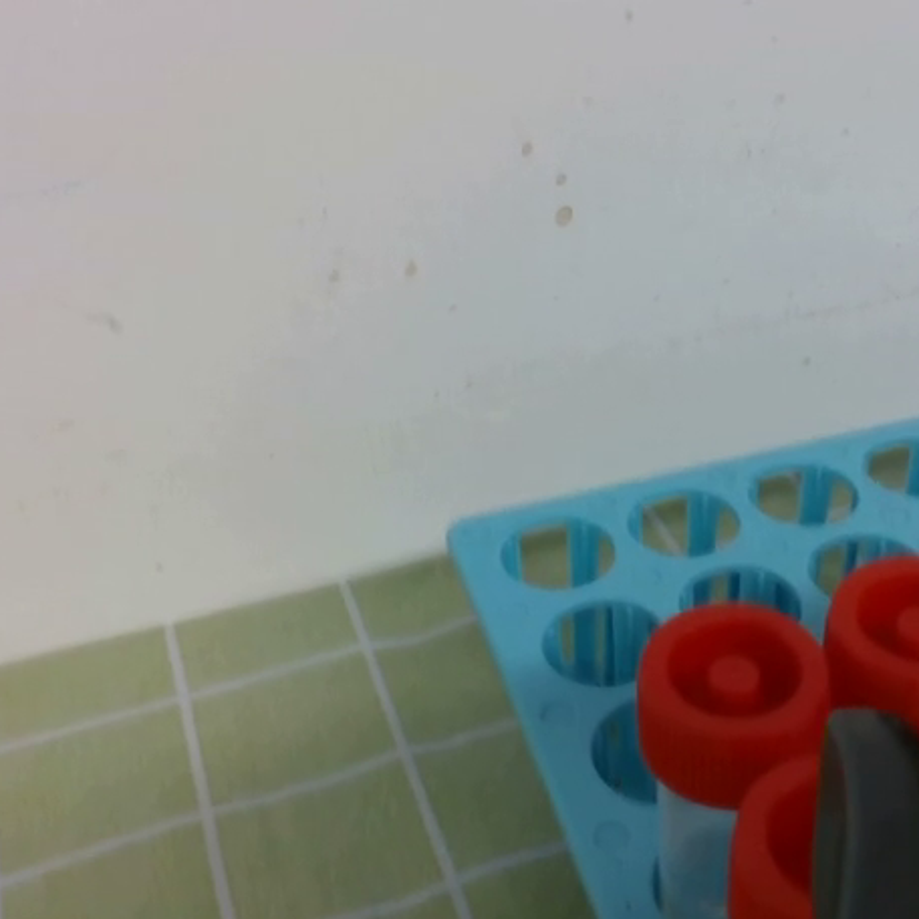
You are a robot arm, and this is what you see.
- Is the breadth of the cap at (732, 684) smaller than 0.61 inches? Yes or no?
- no
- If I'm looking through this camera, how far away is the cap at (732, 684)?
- Roughly 186 millimeters.
